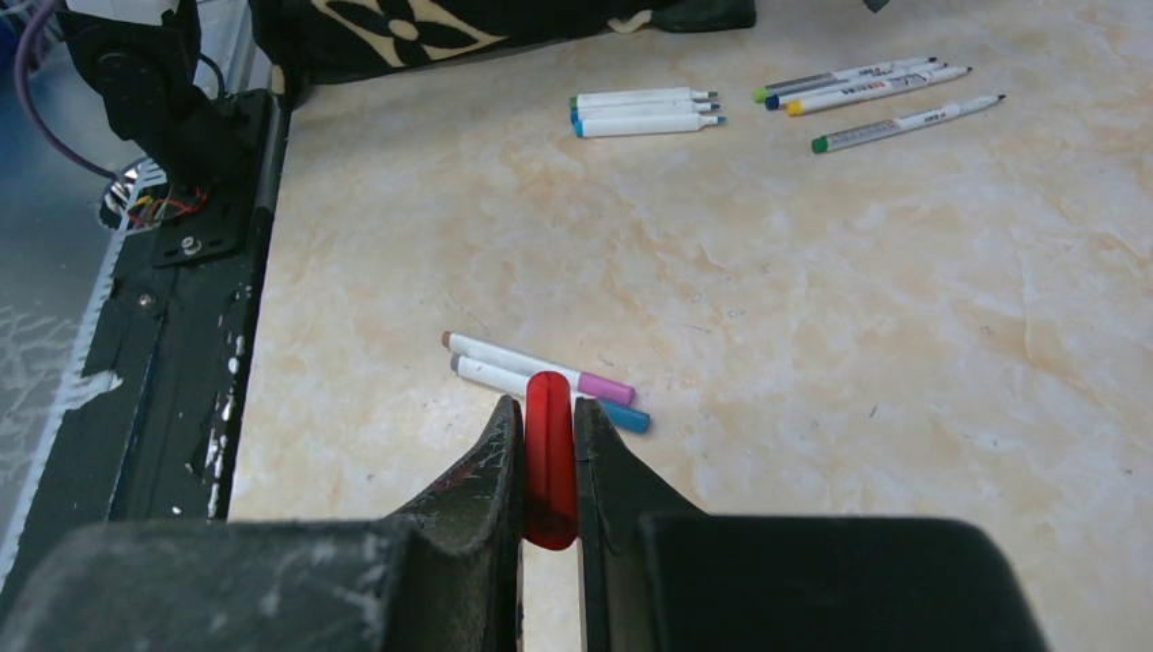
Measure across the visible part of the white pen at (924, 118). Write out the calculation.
Actual size ≈ 13.9 cm
Edge pixels: (811, 147), (1004, 99)
Size in the image = √((1004 - 811)² + (147 - 99)²) = 199 px
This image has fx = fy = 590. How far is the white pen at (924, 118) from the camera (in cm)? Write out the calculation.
Depth = focal length × actual size / size in the image = 590 × 13.9 / 199 = 41.2 cm
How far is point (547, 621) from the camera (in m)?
0.28
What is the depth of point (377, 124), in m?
0.50
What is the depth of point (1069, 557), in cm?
25.8
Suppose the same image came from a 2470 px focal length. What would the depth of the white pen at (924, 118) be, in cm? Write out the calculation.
Depth = focal length × actual size / size in the image = 2470 × 13.9 / 199 = 172.5 cm
